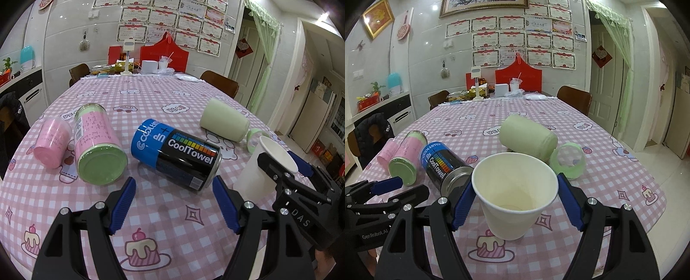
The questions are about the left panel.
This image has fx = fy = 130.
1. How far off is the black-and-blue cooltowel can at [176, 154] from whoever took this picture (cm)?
About 15.4 centimeters from the camera.
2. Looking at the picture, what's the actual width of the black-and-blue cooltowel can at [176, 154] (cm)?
Close to 5.8 centimeters.
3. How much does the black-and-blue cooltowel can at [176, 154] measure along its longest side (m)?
0.113 meters, roughly.
